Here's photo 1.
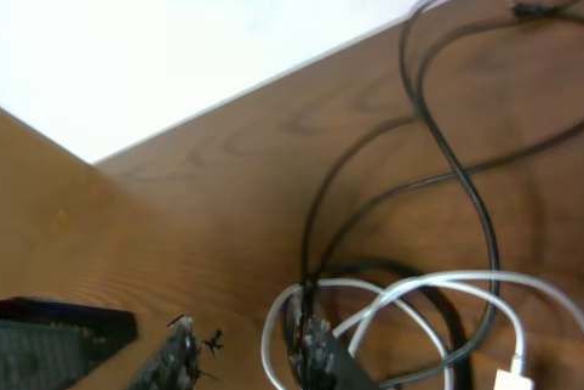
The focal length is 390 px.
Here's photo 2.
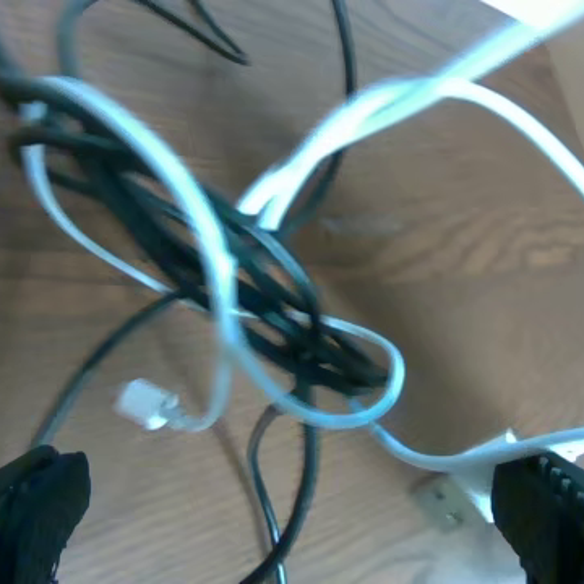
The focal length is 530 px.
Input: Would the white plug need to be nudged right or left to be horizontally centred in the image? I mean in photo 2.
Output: right
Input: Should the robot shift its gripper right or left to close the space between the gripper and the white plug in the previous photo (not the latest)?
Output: right
